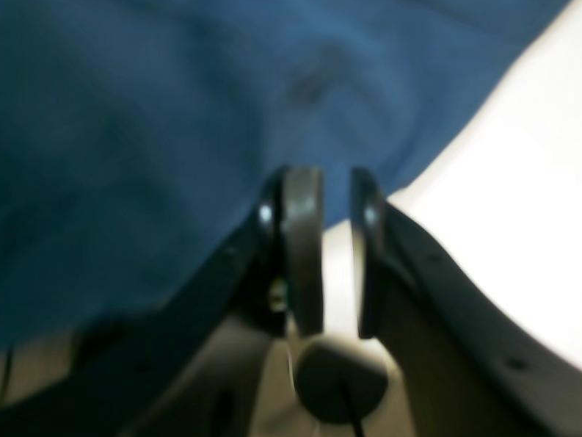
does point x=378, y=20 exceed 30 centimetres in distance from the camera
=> Nope
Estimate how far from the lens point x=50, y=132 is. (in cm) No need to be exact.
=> 17
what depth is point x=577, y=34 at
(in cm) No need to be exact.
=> 16
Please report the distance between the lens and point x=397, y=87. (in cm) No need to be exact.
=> 17
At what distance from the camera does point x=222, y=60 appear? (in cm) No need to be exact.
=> 17
